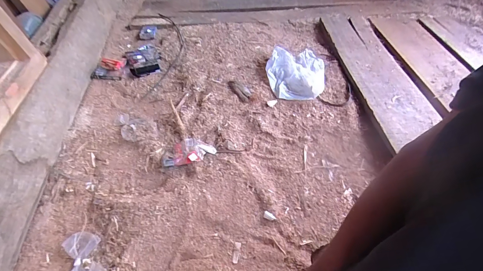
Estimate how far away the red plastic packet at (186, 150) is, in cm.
72.0
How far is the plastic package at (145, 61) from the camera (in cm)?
106.0
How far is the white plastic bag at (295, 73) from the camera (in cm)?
92.6
